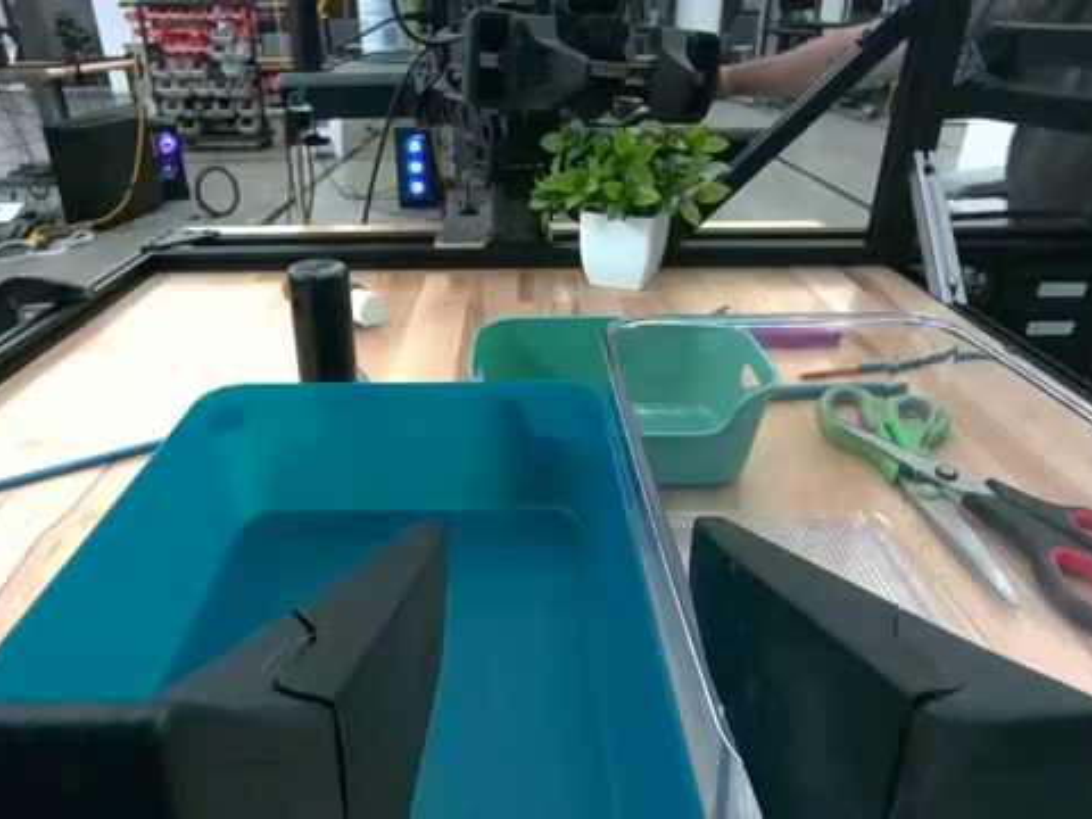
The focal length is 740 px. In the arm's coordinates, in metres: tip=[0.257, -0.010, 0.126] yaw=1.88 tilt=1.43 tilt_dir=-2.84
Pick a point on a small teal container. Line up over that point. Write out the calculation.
Small teal container: pixel (299, 469)
Going straight down, the gripper lands: below the picture
Error right in the picture ~ -0.113 m
Error up in the picture ~ 0.219 m
Picture right, in the arm's axes = (cos(yaw), sin(yaw)) = (cos(1.88), sin(1.88)) = (-0.304, 0.953)
Picture up, in the arm's axes = (-sin(yaw), cos(yaw)) = (-0.953, -0.304)
Move = error right * picture right + error up * picture up = -0.113 * (-0.304, 0.953) + 0.219 * (-0.953, -0.304) = (-0.174, -0.174) m
Target = tip + move = (0.257, -0.010) + (-0.174, -0.174) = (0.083, -0.184) m
Length of the move = sqrt((-0.174)**2 + (-0.174)**2) = 0.246 m
Lined up already (within 0.02 m)? 0.246 >= 0.02, so no
